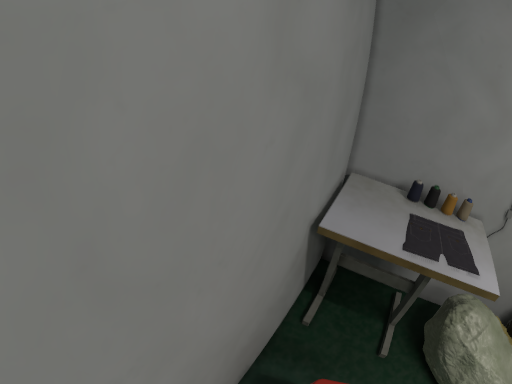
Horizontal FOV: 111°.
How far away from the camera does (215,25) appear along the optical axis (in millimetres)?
257

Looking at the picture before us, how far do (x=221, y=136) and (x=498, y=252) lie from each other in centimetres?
177.6

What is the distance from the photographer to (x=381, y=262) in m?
1.619

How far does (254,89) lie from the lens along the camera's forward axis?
1.232 ft

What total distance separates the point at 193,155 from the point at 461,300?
5.093 ft

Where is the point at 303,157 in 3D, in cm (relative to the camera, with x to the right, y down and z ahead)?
(12.6, -9.2, 68.9)

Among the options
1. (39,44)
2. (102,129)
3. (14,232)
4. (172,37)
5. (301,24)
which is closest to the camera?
(39,44)

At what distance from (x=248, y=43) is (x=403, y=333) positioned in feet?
5.756

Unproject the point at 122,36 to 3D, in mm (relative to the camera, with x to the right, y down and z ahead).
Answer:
(-111, -129, 173)

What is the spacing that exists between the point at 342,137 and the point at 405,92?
0.470 m

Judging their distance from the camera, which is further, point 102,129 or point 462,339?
point 462,339

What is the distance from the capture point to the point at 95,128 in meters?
0.187

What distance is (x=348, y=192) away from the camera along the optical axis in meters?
1.259

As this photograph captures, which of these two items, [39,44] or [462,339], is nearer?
[39,44]

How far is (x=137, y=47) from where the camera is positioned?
0.190 meters

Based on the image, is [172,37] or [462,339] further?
[462,339]

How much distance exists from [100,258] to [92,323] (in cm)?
8.9

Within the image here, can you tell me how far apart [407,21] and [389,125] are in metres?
0.566

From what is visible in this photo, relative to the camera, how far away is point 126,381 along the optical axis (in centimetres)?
31.5

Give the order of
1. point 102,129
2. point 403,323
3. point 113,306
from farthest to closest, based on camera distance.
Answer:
1. point 403,323
2. point 113,306
3. point 102,129

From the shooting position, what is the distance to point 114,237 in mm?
241

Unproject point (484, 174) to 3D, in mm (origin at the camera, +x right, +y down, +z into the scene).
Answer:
(1221, -93, 1032)

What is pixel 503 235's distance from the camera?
1.057m
